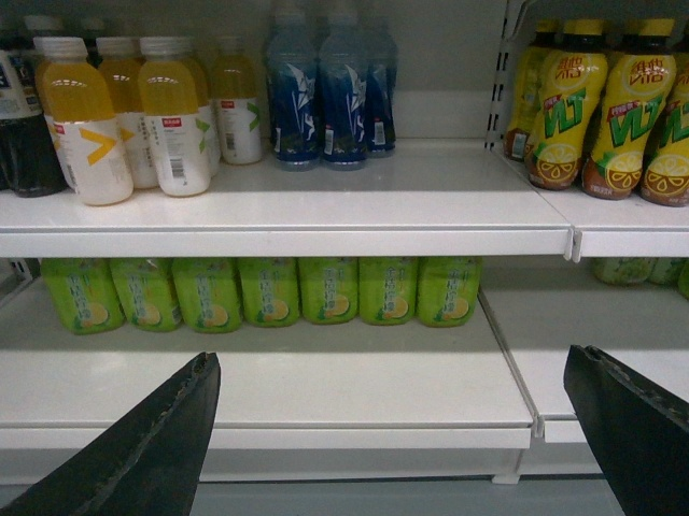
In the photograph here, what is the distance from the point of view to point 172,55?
485mm

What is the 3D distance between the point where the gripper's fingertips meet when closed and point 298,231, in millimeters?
380

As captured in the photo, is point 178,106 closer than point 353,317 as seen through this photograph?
Yes

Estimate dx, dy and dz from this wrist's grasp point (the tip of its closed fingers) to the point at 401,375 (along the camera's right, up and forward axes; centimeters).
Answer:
(6.3, -14.4, 54.0)

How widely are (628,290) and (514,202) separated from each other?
450 millimetres

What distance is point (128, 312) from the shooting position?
2.270 ft

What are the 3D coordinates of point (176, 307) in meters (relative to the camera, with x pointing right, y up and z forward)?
(-0.285, -0.071, 0.694)

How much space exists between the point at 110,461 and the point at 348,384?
0.579 meters

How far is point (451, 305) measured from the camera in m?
0.703

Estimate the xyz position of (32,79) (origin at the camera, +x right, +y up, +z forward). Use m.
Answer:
(-0.382, 0.222, 0.513)

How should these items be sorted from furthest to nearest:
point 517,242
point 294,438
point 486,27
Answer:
point 486,27 → point 294,438 → point 517,242

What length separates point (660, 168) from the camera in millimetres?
520

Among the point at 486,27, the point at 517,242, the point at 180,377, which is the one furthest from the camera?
the point at 486,27

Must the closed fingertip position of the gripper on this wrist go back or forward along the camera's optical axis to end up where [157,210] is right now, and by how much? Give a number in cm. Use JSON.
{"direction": "forward", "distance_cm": 41.1}

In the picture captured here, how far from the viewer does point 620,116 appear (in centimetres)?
50.4

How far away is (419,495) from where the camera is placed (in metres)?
0.661

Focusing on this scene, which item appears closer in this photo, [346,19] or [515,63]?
[346,19]

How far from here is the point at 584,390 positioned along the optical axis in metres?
0.093

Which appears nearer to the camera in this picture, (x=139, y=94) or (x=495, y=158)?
(x=139, y=94)

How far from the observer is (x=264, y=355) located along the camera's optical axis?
2.200 ft

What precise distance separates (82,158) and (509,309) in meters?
0.685

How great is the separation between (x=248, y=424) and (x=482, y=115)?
0.622 metres

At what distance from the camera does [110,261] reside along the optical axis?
0.646 meters

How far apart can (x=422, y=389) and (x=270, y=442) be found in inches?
8.77

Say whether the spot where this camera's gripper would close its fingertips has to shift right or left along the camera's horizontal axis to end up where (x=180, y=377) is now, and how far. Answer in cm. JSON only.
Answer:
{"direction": "left", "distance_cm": 4.4}

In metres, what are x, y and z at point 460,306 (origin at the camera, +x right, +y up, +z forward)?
(0.177, -0.071, 0.707)

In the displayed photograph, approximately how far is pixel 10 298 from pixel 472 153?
902mm
